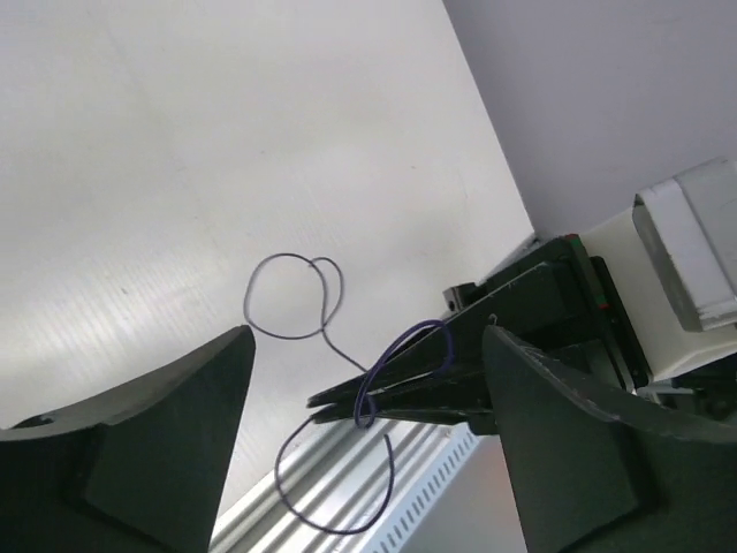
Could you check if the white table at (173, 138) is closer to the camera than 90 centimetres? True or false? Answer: true
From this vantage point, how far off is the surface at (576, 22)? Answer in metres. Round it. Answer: 0.64 metres
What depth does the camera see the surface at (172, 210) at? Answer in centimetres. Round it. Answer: 38 centimetres
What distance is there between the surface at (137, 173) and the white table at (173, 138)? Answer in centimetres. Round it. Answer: 5 centimetres
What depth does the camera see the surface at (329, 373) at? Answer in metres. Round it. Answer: 0.46 metres
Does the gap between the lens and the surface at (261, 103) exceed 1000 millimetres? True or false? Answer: false
